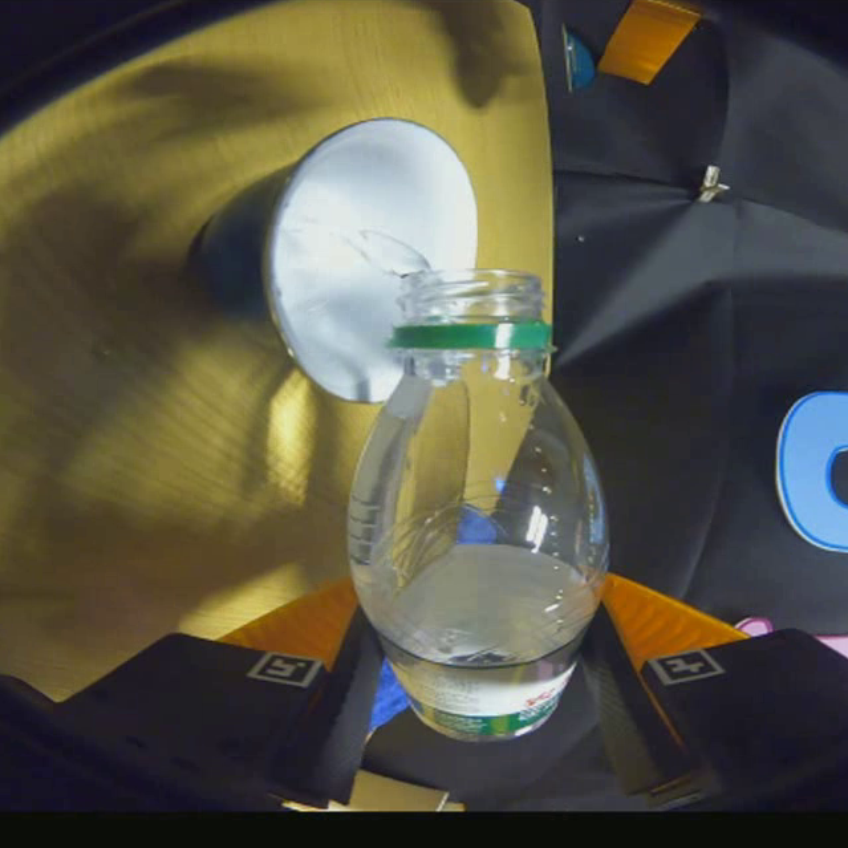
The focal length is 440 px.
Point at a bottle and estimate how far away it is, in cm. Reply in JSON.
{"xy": [474, 503], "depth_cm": 8.7}
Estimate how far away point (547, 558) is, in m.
0.090
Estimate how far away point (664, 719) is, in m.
0.059
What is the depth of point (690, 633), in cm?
9.0
